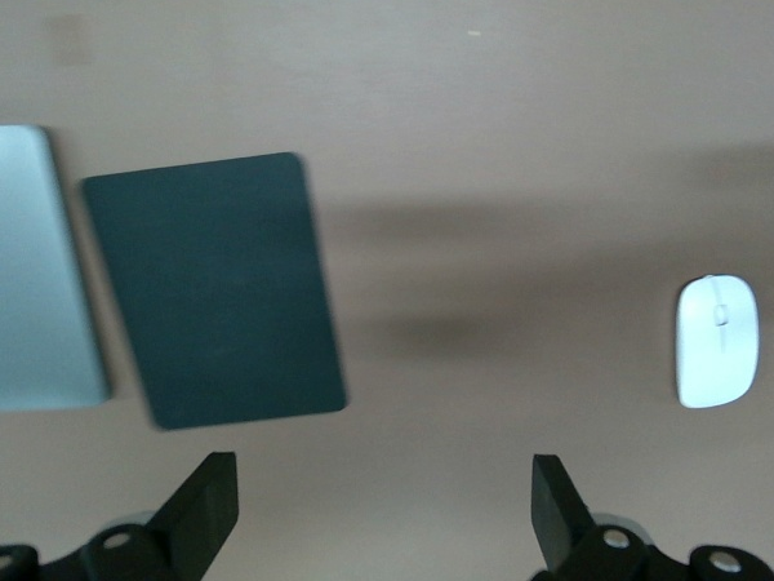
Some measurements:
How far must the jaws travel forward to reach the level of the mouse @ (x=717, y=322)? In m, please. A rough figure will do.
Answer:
0.21
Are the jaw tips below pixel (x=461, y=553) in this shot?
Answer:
no
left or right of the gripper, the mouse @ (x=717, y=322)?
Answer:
right
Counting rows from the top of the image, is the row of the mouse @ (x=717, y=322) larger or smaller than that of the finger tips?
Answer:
smaller
